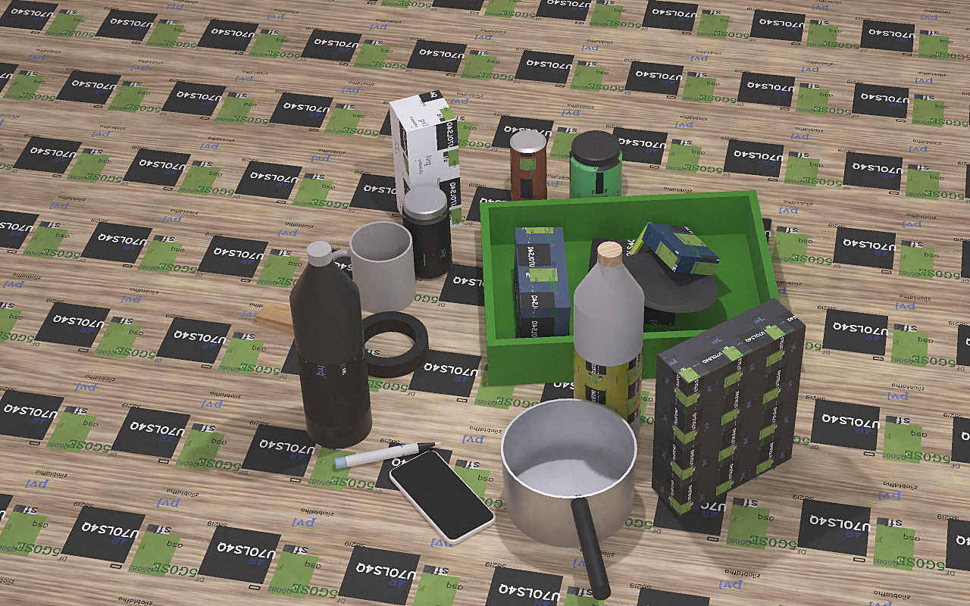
1. distance from camera to the box at x=541, y=282? (in m)
2.64 meters
2. Next, the distance between the pot at x=570, y=466 and the phone at x=442, y=497. (in m)
0.17 meters
3. Is it more than 1.2 meters from the camera to the phone at x=442, y=497?
yes
